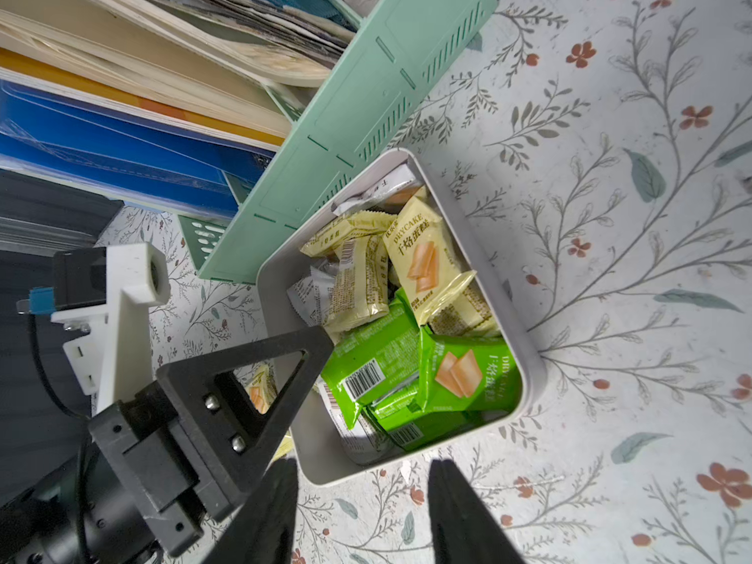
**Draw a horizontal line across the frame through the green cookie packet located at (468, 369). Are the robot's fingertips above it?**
no

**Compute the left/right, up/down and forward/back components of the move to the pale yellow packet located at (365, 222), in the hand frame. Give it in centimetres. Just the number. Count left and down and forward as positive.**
[0.2, -1.2, 18.6]

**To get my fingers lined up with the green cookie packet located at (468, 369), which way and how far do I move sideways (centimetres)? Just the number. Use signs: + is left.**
-6.3

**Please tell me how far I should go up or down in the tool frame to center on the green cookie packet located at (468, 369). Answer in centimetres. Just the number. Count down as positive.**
5.1

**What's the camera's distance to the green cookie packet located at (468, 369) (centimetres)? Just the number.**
21.2

